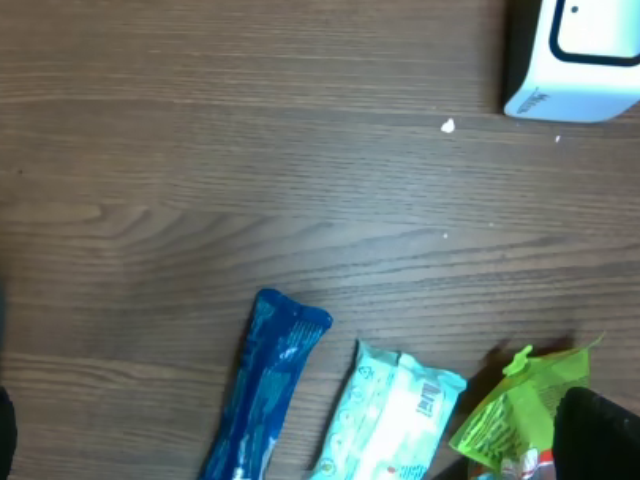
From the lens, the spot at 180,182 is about 40.9cm away.
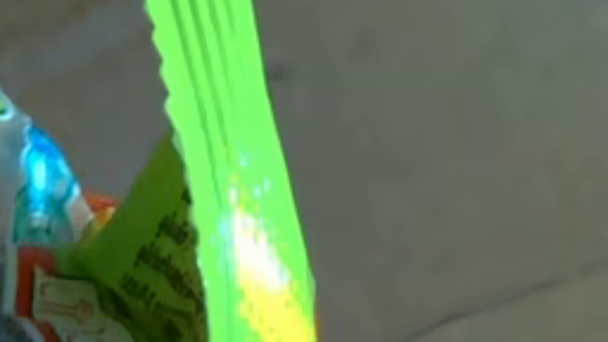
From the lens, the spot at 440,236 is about 25.2cm away.
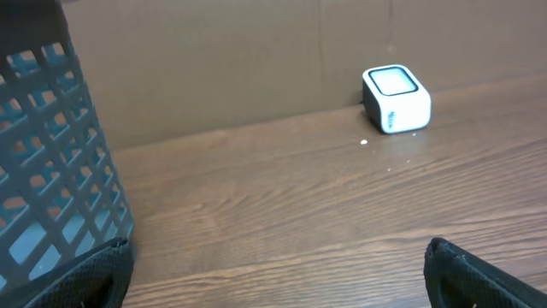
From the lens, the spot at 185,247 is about 33.7cm away.
